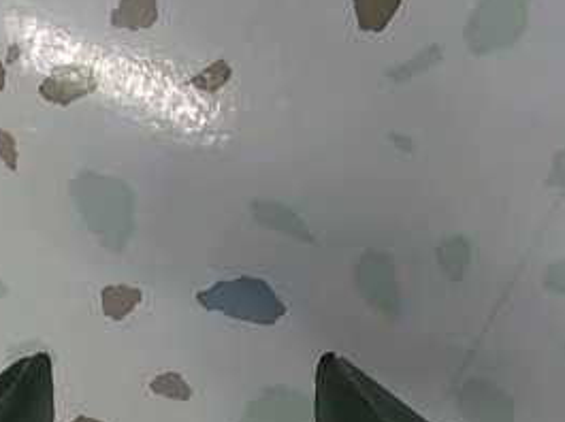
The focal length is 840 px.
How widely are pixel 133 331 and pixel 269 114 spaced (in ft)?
0.20

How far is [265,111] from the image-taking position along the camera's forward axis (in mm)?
173

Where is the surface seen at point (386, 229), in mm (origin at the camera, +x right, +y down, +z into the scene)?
(21, 4, 175)

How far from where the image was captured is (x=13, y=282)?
199 millimetres

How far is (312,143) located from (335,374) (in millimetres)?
53

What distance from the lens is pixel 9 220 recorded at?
19.5 cm

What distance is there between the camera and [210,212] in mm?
183

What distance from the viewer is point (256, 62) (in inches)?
6.72

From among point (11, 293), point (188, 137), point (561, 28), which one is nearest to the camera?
point (561, 28)

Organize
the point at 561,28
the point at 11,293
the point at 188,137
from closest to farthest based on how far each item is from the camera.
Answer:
the point at 561,28 → the point at 188,137 → the point at 11,293

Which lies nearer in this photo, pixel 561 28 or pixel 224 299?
pixel 561 28

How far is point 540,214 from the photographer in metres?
0.17

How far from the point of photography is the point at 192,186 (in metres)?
0.18

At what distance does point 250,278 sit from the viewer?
0.608 ft

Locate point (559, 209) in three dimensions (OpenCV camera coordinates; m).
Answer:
(0.052, 0.000, 0.167)

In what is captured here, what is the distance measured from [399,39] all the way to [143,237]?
70 millimetres

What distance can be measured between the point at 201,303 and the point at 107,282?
0.91 inches

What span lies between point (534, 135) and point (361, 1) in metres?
0.04

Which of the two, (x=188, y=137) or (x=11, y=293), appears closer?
(x=188, y=137)

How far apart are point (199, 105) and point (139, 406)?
77 mm

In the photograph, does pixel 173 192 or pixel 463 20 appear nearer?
pixel 463 20

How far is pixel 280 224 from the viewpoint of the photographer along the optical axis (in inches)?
7.08

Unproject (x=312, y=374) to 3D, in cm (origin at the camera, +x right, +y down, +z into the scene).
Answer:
(0.6, 3.7, 18.9)
